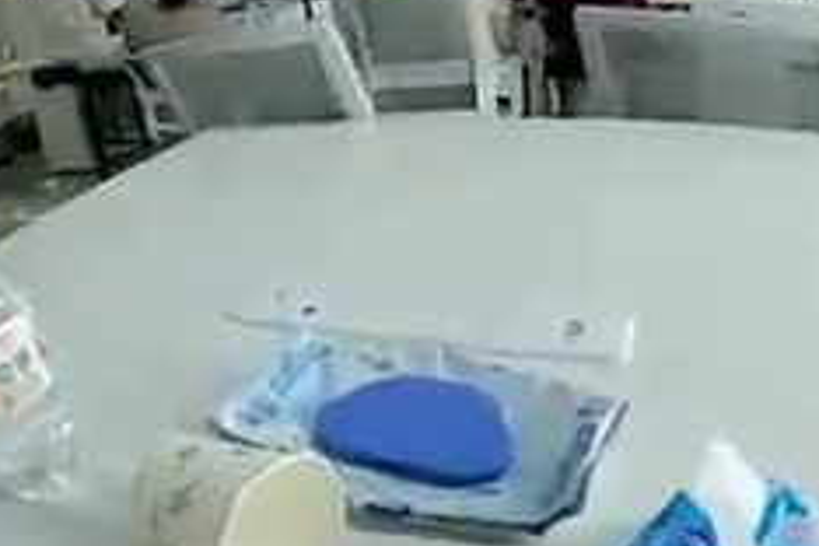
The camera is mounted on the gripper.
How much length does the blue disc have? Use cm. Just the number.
10.6

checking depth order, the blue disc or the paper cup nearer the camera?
paper cup

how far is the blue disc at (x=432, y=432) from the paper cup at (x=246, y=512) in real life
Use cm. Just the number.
13.2

